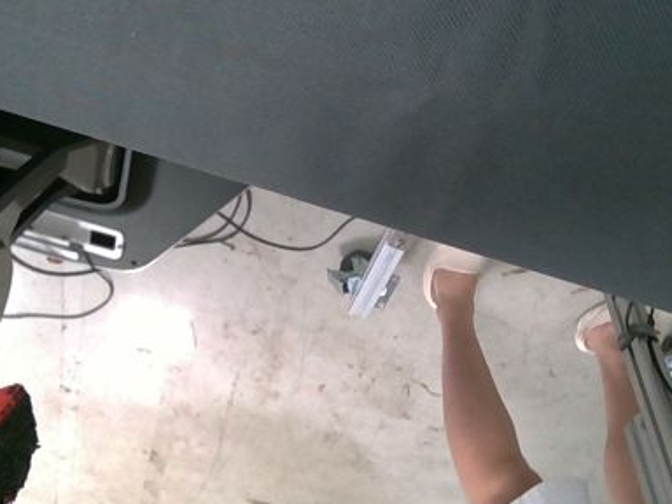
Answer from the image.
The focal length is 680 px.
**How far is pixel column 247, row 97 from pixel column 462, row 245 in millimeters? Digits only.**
90

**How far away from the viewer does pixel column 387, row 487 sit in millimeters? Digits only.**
1994

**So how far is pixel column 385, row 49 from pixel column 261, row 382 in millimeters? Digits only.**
1597

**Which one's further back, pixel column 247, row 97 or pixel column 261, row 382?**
pixel column 261, row 382

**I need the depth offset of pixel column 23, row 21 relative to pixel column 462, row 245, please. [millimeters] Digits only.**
-45

